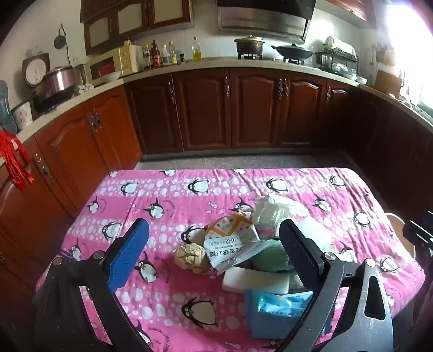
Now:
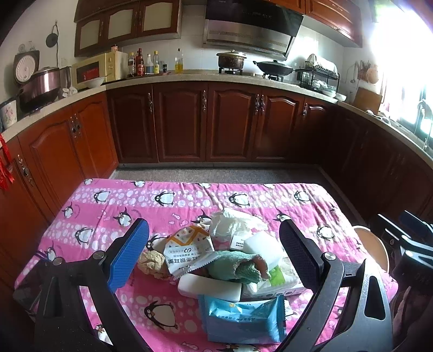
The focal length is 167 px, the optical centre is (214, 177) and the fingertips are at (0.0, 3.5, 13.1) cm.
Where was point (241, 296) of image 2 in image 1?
[289, 288]
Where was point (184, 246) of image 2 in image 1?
[226, 237]
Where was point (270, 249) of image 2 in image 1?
[319, 236]
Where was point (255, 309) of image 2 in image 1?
[304, 301]
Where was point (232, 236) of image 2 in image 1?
[275, 224]
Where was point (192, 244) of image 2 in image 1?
[235, 234]
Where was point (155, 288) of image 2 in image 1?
[194, 284]
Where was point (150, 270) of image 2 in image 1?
[189, 264]
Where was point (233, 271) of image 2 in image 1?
[286, 261]
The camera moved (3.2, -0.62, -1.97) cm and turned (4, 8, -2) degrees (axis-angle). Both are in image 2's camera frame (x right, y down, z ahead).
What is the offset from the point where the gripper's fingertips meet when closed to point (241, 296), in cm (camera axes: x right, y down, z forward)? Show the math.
Same point in image 1: (289, 288)
Lens distortion: too large to triangulate
Depth ≈ 19.6 cm
Right of the camera ≈ 3.9 cm
Down from the camera ≈ 17.4 cm
Offset = (right, down, depth) − fingertips = (3.9, 17.4, 19.6) − (0.0, 3.5, 13.1) = (3.9, 13.9, 6.5) cm
Between the fingers? no
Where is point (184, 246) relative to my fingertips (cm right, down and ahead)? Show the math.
Same point in image 1: (226, 237)
Lens distortion: too large to triangulate
Depth ≈ 26.7 cm
Right of the camera ≈ -5.2 cm
Down from the camera ≈ 11.9 cm
Offset = (right, down, depth) − fingertips = (-5.2, 11.9, 26.7) − (0.0, 3.5, 13.1) = (-5.2, 8.4, 13.6) cm
Between the fingers? no
